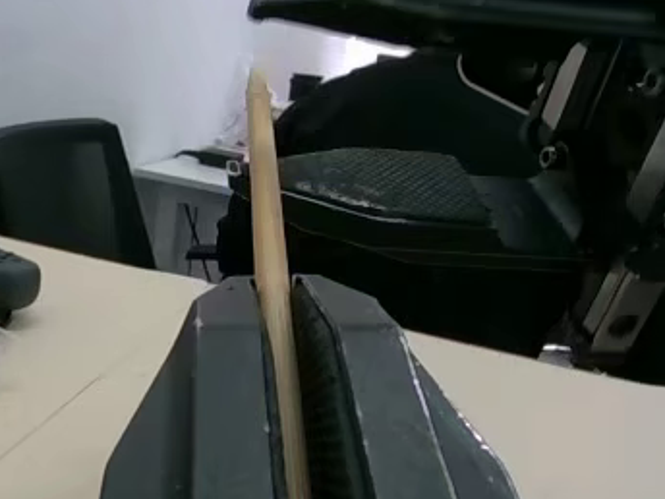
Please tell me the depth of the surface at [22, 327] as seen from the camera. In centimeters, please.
About 55 cm
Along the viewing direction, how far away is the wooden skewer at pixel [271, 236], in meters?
About 0.10 m
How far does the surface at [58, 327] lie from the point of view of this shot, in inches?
About 22 in
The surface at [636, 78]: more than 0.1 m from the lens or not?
Yes
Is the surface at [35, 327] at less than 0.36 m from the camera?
No
